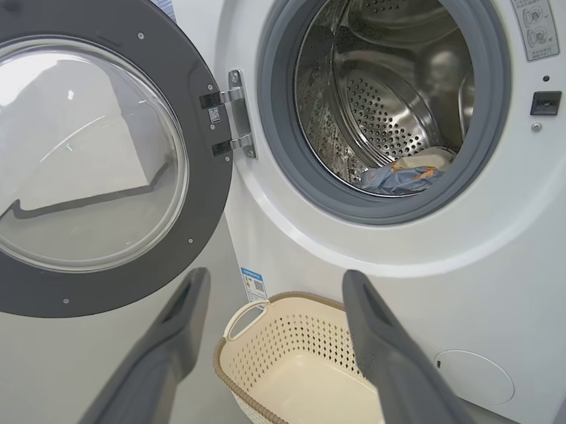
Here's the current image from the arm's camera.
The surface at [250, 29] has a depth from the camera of 46.0 cm.
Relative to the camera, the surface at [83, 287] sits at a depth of 44.9 cm.
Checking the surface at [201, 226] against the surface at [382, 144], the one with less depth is the surface at [201, 226].
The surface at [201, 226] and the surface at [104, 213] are 14.8 cm apart.
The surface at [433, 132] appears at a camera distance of 65.4 cm.
